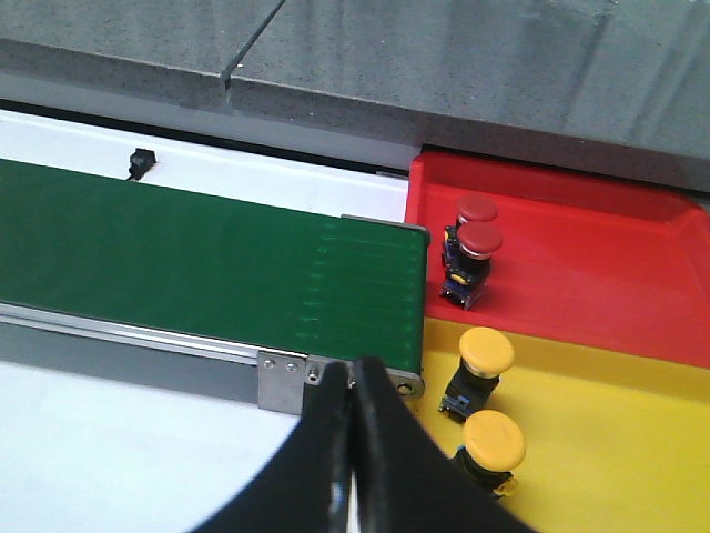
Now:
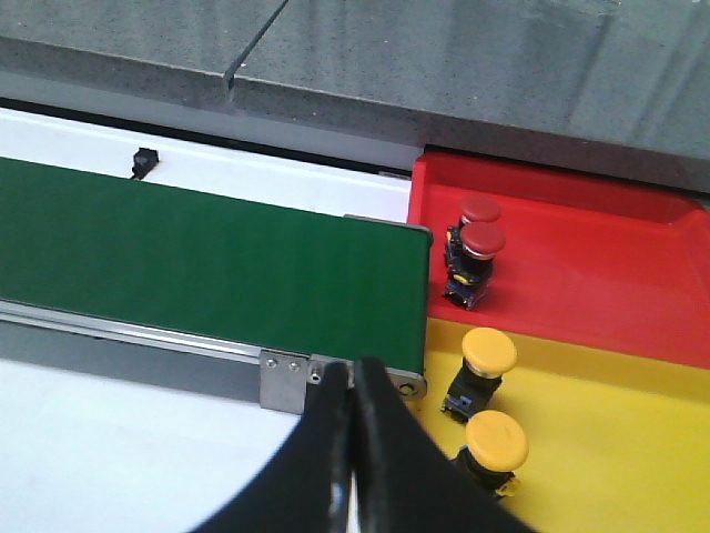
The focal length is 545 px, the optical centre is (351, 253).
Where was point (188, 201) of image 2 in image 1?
[184, 202]
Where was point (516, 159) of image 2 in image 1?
[513, 158]
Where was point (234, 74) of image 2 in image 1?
[231, 75]
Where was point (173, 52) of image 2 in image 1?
[170, 53]
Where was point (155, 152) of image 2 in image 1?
[152, 153]
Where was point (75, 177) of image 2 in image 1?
[72, 178]
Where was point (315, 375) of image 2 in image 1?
[312, 376]
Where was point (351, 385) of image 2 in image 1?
on the gripper
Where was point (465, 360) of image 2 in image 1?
[462, 360]
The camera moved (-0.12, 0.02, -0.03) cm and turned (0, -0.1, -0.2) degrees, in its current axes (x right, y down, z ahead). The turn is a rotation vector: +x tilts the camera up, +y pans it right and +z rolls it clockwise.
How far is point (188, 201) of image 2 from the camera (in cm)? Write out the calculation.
In image 1: (184, 202)
Lens distortion: small
With the camera's turn undone = (184, 202) rotated by (0, 0.1, 0.2) degrees = (185, 201)
Shift in x = 185 - 188 = -3 px, too small to triangulate
Estimated depth ~ 46.4 cm
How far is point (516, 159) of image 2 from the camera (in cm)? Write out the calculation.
In image 1: (513, 158)
Lens distortion: small
With the camera's turn undone = (513, 158) rotated by (0, 0.1, 0.2) degrees = (514, 159)
Shift in x = 514 - 516 = -2 px, too small to triangulate
Estimated depth ~ 59.9 cm
